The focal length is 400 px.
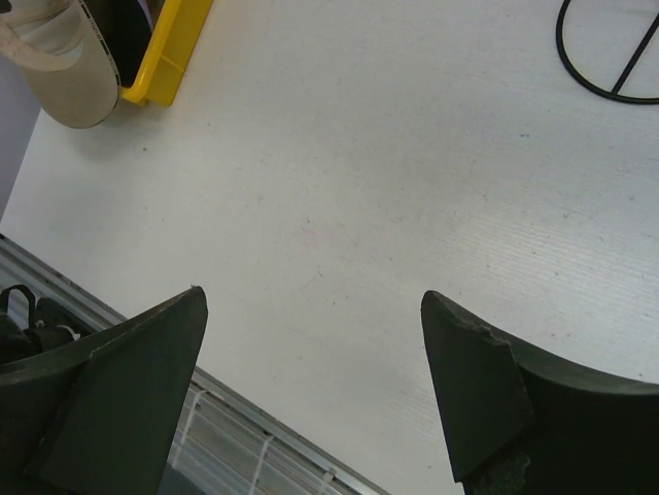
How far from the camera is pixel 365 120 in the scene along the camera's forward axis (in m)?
0.412

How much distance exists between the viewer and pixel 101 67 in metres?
0.457

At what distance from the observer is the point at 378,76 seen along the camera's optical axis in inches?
16.18

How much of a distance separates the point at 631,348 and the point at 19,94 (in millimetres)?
872

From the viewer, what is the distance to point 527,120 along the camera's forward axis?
35.0 centimetres

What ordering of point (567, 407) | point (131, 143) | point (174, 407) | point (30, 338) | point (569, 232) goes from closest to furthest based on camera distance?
point (567, 407) < point (174, 407) < point (569, 232) < point (30, 338) < point (131, 143)

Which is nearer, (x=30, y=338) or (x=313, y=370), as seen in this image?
(x=313, y=370)

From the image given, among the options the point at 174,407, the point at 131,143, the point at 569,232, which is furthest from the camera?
the point at 131,143

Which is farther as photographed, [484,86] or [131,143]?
[131,143]

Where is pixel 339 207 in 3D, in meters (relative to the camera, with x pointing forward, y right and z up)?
(0.413, 0.010, 0.047)

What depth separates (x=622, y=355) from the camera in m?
0.306

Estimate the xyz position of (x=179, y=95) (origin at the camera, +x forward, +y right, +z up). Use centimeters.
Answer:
(51.9, -19.4, 20.5)

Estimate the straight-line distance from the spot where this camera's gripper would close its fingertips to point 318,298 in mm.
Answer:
264

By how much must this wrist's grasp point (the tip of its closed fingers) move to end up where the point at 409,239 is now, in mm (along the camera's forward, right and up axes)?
(232, 81, 30)

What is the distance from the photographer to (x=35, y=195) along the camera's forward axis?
2.031 ft

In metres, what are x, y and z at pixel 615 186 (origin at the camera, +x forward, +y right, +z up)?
(0.320, 0.229, 0.054)

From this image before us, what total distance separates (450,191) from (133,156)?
42.0cm

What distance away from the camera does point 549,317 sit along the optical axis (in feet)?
1.077

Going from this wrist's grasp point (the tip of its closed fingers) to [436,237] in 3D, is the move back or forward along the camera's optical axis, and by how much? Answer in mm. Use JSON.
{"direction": "forward", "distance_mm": 222}

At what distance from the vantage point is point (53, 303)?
570 mm

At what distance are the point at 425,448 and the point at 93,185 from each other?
54.3cm

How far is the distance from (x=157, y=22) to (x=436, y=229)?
388 millimetres

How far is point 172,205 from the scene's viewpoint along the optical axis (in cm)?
50.3

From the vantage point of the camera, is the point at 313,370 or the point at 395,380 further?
the point at 313,370

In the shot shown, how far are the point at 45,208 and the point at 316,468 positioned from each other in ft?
1.790

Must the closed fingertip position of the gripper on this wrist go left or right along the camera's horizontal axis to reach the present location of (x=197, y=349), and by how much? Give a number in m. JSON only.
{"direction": "left", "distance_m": 0.041}

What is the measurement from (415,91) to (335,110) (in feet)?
0.280
